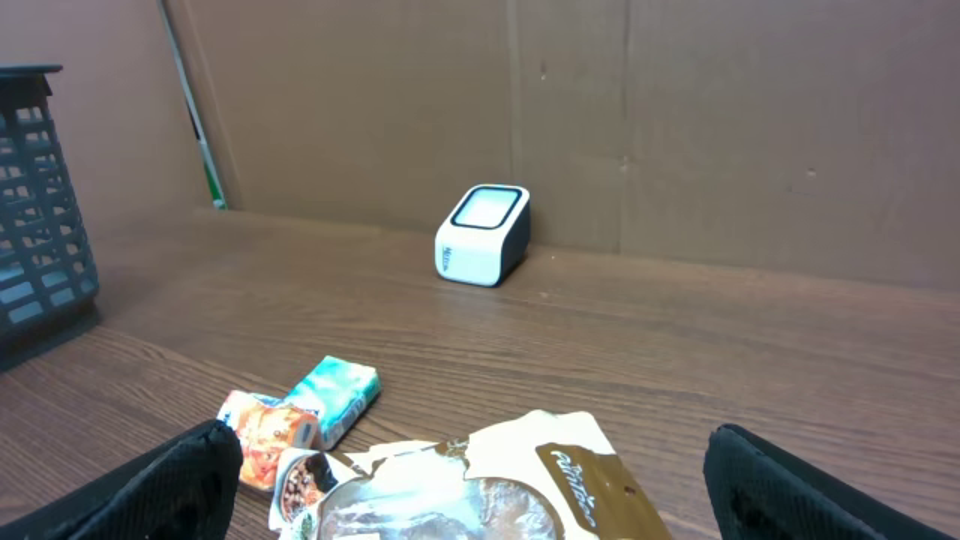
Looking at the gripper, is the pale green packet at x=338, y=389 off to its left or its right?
left
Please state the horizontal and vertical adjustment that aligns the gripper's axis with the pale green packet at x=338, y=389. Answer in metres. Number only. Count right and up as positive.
[-0.108, -0.171]
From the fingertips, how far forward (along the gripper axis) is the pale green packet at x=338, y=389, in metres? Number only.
0.232
